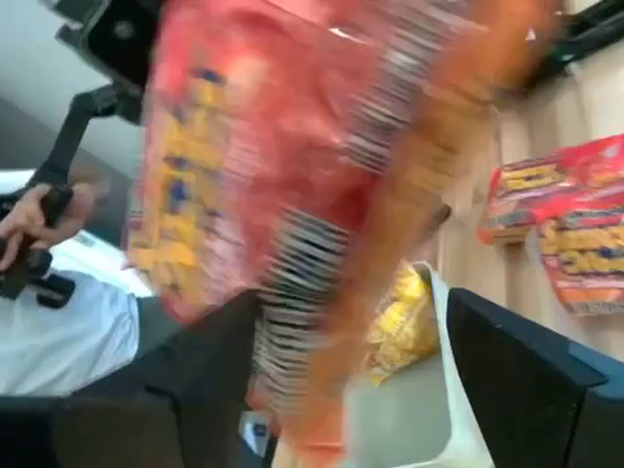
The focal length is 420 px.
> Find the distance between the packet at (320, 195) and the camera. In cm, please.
10.3cm
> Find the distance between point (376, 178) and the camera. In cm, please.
9.8cm
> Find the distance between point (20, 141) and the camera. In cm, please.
305.3cm
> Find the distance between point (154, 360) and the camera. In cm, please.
6.8cm
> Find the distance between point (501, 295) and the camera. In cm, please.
44.0cm
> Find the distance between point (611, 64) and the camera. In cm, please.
49.5cm
